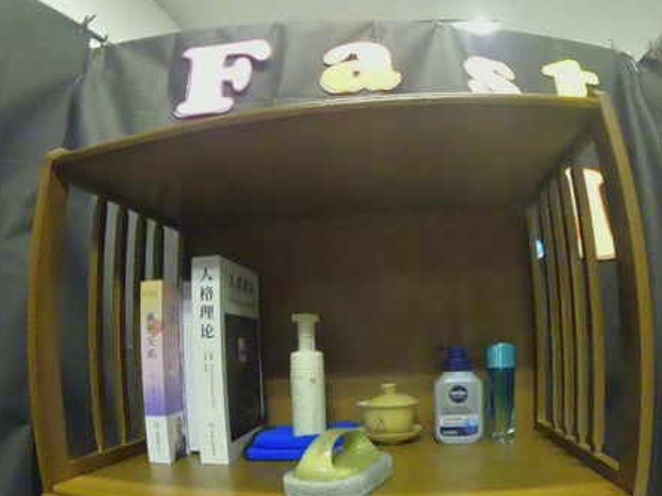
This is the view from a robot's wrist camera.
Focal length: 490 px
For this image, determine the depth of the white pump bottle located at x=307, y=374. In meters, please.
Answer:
The depth is 0.592 meters.
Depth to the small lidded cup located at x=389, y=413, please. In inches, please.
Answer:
22.4 inches from the camera.
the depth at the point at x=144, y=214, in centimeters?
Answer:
About 66.2 centimeters from the camera.
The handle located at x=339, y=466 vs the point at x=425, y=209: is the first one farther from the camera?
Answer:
no
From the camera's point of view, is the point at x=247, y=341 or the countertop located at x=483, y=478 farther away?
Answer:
The point at x=247, y=341 is further away.
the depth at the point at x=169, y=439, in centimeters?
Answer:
I'd estimate 49.9 centimeters.
